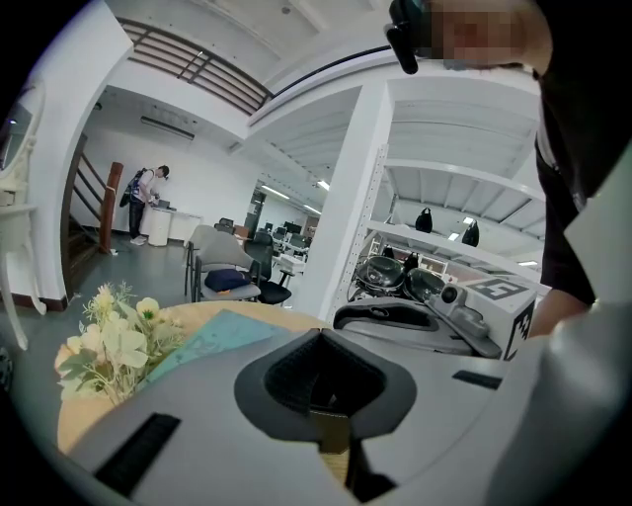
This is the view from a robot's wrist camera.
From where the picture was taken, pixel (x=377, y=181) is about 892 mm away.
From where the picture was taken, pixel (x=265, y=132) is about 1939 mm away.
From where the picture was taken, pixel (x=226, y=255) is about 1181 mm away.
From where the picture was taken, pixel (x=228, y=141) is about 2642 mm away.
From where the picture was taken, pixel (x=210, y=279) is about 907 mm away.
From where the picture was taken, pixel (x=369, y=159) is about 818 mm away.
